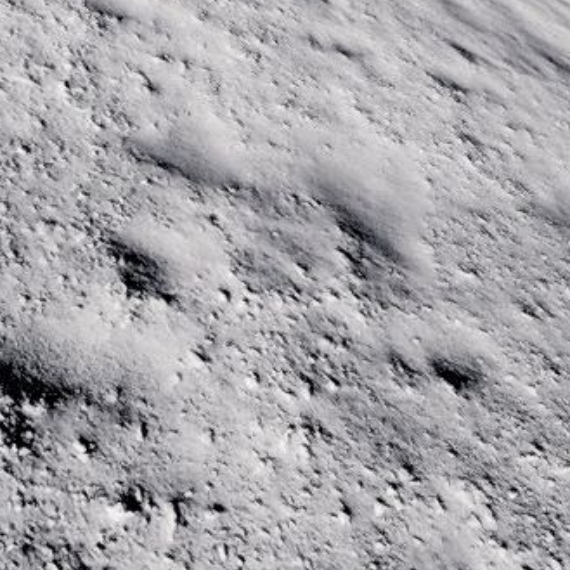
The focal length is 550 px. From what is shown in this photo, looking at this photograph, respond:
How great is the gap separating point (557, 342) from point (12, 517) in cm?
398

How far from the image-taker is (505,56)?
7.81 m

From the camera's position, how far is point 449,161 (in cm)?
579

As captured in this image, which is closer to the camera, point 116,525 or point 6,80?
point 116,525

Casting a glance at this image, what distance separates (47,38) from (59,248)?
8.28 feet

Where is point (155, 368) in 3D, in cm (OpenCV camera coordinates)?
(-80, 49, 342)

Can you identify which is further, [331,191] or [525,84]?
[525,84]

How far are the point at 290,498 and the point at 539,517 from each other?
158 cm

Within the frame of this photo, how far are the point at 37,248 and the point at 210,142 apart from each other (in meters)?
1.88

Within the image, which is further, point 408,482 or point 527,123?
point 527,123

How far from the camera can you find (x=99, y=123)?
459cm

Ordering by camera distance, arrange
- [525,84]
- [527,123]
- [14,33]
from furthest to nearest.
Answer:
[525,84] → [527,123] → [14,33]

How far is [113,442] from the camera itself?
3.10 meters

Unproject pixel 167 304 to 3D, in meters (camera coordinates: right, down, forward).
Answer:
(-0.80, 0.11, 3.72)

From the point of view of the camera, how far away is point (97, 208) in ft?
13.3

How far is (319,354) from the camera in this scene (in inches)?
151

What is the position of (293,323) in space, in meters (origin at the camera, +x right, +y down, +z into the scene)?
(0.05, 0.24, 3.93)

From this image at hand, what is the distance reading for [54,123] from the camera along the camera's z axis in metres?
4.43

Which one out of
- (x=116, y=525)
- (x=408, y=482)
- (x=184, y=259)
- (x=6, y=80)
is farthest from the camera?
(x=6, y=80)

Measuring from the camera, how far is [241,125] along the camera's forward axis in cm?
513

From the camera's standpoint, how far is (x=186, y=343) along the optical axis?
3.59 m

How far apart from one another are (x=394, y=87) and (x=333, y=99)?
3.11 ft

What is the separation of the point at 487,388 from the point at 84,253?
2982mm
